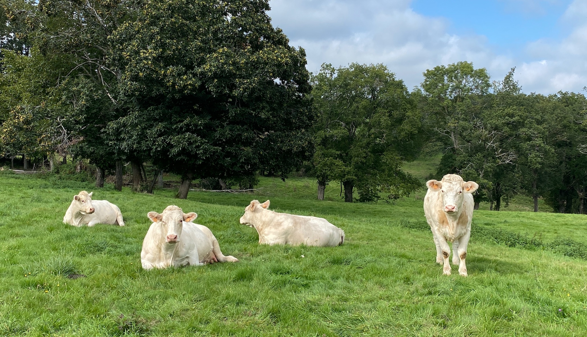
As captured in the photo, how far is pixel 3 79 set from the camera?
81.7 ft

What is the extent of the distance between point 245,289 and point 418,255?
496cm

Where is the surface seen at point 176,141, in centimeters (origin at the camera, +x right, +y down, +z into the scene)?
(-545, -125, 1750)

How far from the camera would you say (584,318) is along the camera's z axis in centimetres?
466

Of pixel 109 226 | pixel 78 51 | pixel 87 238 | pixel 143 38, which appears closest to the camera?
pixel 87 238

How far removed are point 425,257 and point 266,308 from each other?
5.00 m

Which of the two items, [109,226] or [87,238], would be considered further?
[109,226]

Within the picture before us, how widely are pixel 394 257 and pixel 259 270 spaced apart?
3597 millimetres

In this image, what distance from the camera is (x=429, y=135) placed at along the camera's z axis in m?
39.6

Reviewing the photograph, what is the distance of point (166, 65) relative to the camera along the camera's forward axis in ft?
60.0

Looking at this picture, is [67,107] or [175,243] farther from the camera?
[67,107]

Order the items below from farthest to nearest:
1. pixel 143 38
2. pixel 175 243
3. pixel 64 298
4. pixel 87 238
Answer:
pixel 143 38, pixel 87 238, pixel 175 243, pixel 64 298

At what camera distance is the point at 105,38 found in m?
21.5

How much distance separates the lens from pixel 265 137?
2083 centimetres

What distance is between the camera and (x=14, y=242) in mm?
7672

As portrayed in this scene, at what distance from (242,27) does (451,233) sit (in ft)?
54.0

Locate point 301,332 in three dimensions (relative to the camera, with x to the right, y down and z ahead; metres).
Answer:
(0.09, 1.86, 4.25)

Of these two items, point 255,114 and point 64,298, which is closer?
point 64,298

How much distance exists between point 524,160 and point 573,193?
15.4 m

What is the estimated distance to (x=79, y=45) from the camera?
70.1 ft

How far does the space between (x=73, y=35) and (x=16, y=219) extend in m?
14.5

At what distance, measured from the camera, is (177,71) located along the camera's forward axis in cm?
1736

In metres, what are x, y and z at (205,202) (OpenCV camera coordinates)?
(-5.50, 2.12, 23.39)
